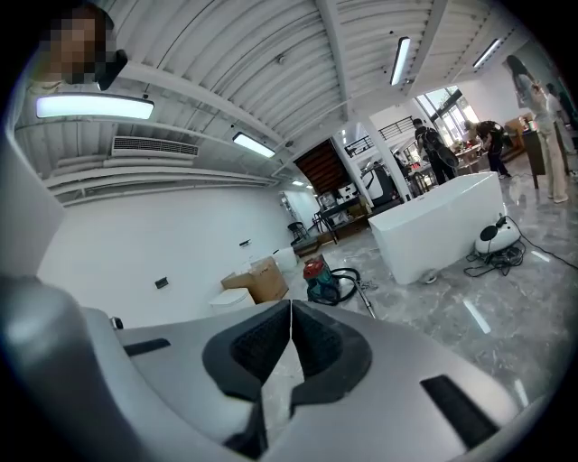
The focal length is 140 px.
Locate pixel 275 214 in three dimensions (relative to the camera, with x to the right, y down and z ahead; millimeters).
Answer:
(-548, -609, 4526)

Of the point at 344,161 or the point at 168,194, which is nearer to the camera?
the point at 168,194

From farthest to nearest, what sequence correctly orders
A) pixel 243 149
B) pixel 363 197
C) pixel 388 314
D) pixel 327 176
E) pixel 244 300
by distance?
pixel 327 176, pixel 363 197, pixel 243 149, pixel 244 300, pixel 388 314

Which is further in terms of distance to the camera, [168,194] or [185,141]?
[168,194]

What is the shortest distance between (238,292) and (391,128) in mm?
9112

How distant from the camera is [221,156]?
8.110ft

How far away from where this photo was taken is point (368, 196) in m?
3.343

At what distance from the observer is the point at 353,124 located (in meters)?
2.777

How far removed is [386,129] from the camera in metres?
5.110

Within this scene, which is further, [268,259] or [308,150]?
[308,150]

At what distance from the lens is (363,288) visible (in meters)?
1.279

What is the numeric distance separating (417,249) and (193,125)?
3049 millimetres

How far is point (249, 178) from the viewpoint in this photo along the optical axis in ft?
10.902

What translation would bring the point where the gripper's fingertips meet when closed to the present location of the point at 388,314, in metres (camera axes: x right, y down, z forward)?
(0.763, 0.585, 0.718)

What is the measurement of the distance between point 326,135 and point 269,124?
1.655m

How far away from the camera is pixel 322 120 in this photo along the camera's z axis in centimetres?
275.5

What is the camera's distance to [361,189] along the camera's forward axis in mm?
3438

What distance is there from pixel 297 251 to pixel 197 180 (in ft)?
9.983

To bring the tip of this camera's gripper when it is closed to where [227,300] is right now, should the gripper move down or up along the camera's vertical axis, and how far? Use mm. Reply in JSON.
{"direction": "down", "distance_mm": 808}

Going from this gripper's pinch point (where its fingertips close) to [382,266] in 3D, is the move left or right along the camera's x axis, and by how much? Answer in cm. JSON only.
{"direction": "right", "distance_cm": 112.0}

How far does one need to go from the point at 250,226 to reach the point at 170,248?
190.8 centimetres

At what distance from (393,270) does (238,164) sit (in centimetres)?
370.1

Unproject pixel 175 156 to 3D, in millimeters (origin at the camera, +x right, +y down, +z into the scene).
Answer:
(-1778, -1169, 1550)

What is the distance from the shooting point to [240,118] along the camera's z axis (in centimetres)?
163.8

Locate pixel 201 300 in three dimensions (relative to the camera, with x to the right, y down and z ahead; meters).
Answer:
(-1.370, 1.038, 1.736)

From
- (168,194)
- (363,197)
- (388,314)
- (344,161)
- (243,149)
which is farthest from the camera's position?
(344,161)

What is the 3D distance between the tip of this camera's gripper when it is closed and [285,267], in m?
3.223
